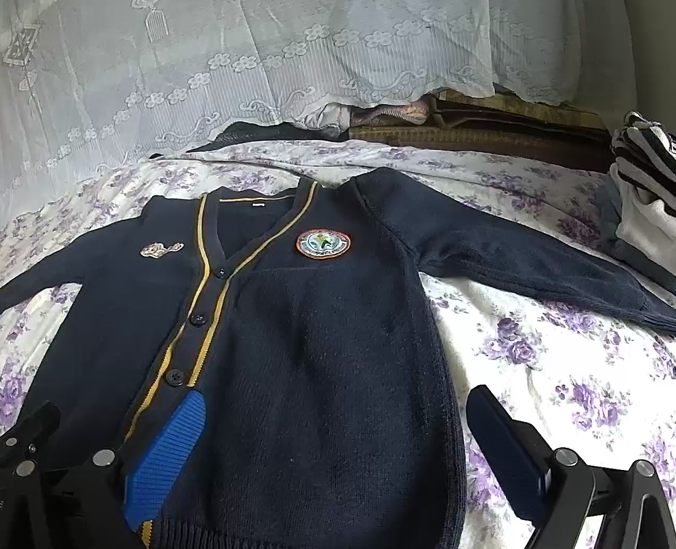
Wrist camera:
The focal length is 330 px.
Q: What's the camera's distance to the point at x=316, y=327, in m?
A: The depth is 0.177m.
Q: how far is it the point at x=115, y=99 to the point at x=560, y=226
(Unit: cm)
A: Estimated: 89.8cm.
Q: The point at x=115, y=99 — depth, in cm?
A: Roughly 55.6cm.
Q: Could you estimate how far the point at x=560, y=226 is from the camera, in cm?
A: I'd say 29.5cm.
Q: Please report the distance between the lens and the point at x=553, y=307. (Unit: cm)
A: It's about 22.4cm away.
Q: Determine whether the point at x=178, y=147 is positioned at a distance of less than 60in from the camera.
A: Yes.
